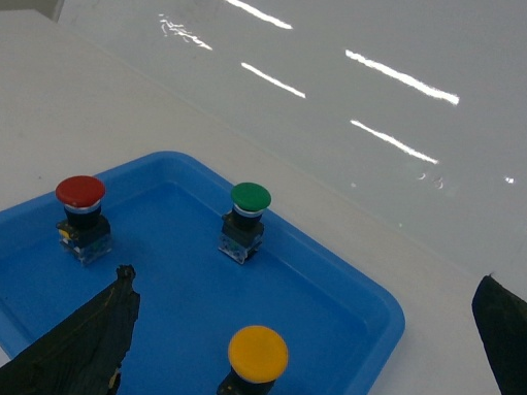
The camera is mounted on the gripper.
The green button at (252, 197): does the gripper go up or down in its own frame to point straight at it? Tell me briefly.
Shift down.

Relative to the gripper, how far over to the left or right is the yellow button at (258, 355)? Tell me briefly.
Approximately 17 mm left.

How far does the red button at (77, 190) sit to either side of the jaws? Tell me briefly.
Something like 169 mm left.

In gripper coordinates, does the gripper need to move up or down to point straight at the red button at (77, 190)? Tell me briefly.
It's down.

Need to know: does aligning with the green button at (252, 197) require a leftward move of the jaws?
yes

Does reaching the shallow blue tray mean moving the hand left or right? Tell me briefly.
Hmm, right.

